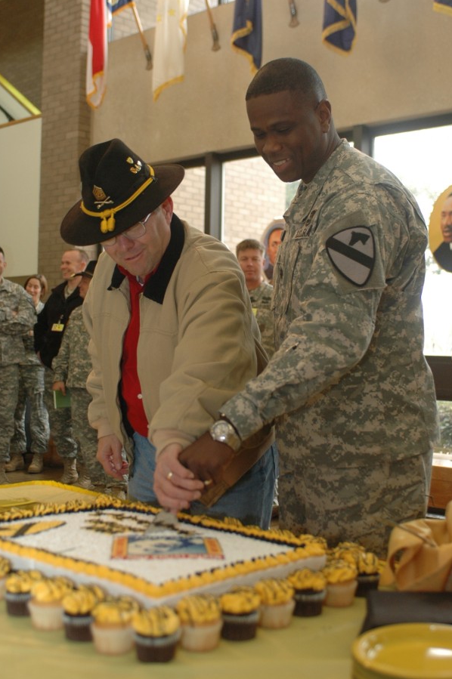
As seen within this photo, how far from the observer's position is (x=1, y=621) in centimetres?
116

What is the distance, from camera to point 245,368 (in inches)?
66.9

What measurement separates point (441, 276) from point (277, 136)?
4656 millimetres

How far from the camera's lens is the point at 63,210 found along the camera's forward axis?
9.16 meters

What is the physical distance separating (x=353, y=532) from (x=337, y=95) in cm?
551

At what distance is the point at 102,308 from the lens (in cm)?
201

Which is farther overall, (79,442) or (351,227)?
(79,442)

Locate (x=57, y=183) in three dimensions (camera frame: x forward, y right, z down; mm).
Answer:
(9277, -2014, -1864)

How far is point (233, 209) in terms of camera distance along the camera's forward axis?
816cm

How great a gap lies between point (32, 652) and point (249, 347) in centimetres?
87

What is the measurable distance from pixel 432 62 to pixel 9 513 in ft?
17.8

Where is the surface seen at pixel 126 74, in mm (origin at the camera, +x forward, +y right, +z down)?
(8650, -1108, -2957)

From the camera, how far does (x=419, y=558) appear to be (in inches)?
48.2

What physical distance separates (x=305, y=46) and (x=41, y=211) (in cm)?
409

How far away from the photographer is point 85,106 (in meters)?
9.12

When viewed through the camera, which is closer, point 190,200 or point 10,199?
point 190,200

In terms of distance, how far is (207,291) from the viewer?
5.72 ft

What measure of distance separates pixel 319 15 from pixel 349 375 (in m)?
5.81

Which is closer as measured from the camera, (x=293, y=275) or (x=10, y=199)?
(x=293, y=275)

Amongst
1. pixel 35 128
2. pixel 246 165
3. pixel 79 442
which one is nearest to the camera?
pixel 79 442

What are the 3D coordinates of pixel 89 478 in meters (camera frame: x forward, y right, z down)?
(5.89, -1.04, 1.06)

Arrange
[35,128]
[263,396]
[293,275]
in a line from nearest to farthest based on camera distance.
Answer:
[263,396]
[293,275]
[35,128]

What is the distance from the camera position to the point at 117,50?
878 centimetres
